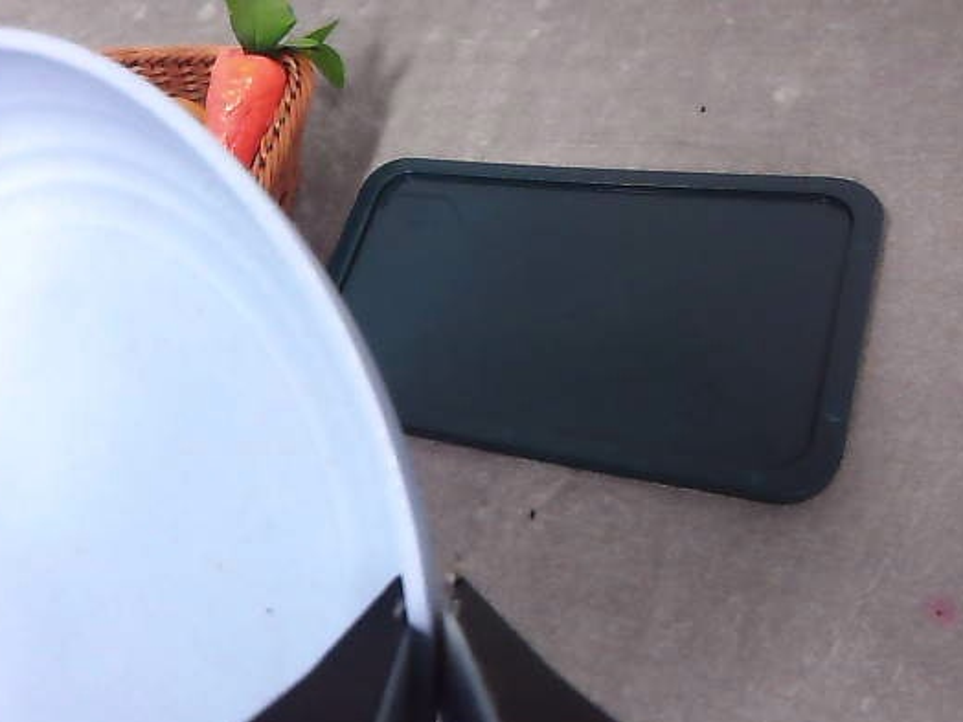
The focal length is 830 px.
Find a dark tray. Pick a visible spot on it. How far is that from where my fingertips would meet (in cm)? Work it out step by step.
Where the fingertips would meet: pixel (434, 637), depth ≈ 12.3 cm
Dark tray: pixel (657, 326), depth ≈ 39.0 cm
Ahead = object depth - fingertip depth = 39.0 - 12.3 = 26.7 cm
Right of the fingertips ≈ 10.7 cm
Down from the fingertips ≈ -8.3 cm
Straight-line distance = √(ahead² + right² + down²) = √(26.7² + 10.7² + (-8.3)²) = 29.9 cm
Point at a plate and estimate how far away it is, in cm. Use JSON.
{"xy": [122, 495], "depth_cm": 19.2}
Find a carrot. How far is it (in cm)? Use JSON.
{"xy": [249, 78], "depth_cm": 44.4}
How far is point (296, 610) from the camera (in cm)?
17.4
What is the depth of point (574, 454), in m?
0.372
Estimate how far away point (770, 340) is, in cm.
37.1
